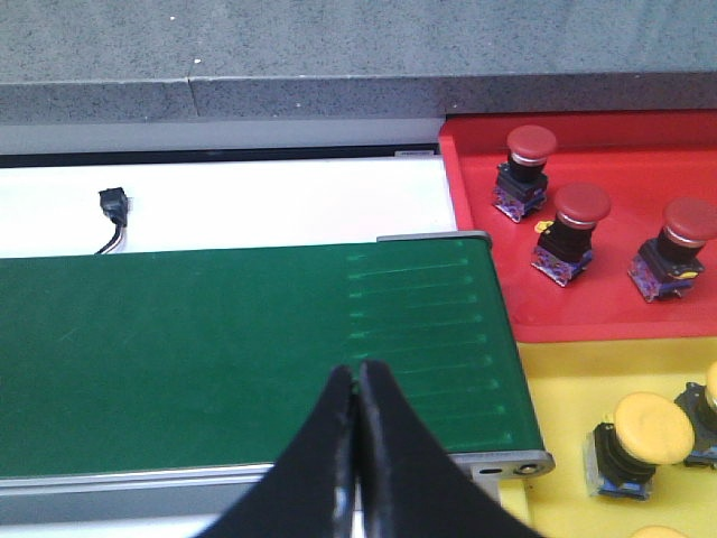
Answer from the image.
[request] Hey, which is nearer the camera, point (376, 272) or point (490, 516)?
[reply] point (490, 516)
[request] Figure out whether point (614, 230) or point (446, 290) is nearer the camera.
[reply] point (446, 290)
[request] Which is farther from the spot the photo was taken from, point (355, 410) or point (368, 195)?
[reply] point (368, 195)
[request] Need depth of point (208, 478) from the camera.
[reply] 28.1 cm
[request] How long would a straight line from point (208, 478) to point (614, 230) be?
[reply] 37.0 cm
